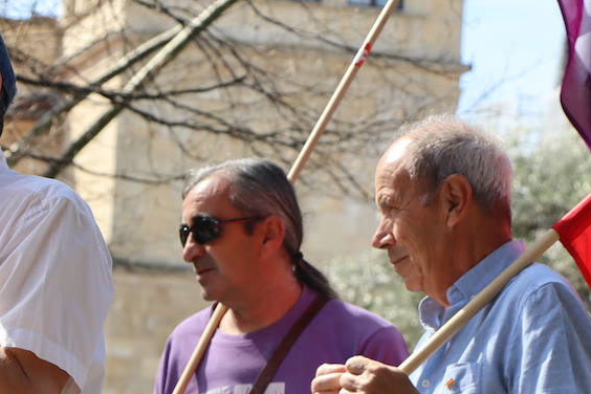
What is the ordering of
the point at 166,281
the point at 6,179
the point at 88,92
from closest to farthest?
the point at 6,179, the point at 88,92, the point at 166,281

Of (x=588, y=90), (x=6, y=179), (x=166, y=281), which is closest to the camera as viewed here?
(x=6, y=179)

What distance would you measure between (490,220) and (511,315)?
29cm

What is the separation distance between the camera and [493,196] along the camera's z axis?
3.74m

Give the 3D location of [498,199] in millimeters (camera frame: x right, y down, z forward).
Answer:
(461, 6, 3750)

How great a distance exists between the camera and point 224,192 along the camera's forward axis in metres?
4.77

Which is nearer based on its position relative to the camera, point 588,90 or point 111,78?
point 588,90

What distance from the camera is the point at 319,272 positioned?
4907 mm

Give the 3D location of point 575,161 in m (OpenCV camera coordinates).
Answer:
(4.00, -0.50, 23.64)

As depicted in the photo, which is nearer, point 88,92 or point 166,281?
point 88,92

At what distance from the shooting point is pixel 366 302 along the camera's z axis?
79.8 feet

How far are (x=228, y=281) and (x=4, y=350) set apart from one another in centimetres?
174

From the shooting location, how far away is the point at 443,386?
3.60m

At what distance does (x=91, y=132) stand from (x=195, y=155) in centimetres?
119

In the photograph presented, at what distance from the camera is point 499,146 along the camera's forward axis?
382 centimetres

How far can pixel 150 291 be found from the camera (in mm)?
30300

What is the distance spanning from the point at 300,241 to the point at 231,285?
32 cm

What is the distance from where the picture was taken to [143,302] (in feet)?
99.2

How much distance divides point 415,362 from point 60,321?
2.63ft

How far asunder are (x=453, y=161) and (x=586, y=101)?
0.77m

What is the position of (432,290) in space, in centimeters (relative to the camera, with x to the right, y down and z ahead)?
(31, 22, 378)

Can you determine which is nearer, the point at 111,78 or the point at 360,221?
the point at 111,78

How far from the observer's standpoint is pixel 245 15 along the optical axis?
19512mm
